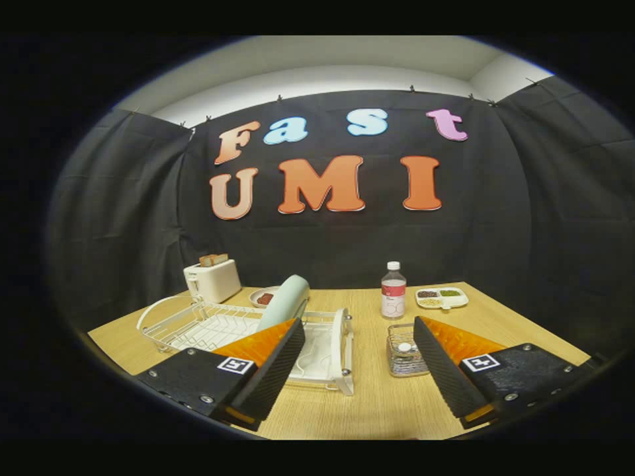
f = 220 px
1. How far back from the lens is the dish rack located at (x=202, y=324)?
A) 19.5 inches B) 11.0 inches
A)
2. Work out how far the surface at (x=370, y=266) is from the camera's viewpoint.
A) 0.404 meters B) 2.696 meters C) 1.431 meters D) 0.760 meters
D)
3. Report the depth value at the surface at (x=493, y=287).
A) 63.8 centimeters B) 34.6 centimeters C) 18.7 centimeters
A)
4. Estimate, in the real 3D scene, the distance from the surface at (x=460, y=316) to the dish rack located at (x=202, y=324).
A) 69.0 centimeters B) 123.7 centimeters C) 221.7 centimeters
A)
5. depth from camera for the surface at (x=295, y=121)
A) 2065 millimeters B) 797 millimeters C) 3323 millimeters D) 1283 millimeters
B)
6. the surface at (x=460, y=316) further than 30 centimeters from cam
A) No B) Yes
B)
